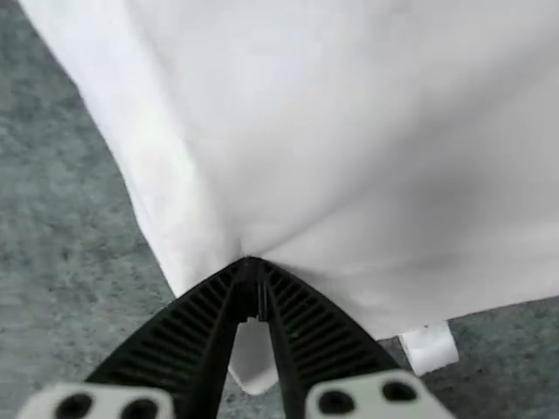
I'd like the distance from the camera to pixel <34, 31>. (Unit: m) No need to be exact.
around 0.09 m
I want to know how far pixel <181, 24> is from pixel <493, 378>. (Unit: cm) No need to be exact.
around 16 cm
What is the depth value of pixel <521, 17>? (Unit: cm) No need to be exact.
around 9 cm
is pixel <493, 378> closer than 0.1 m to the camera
no
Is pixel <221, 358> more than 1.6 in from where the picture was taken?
yes
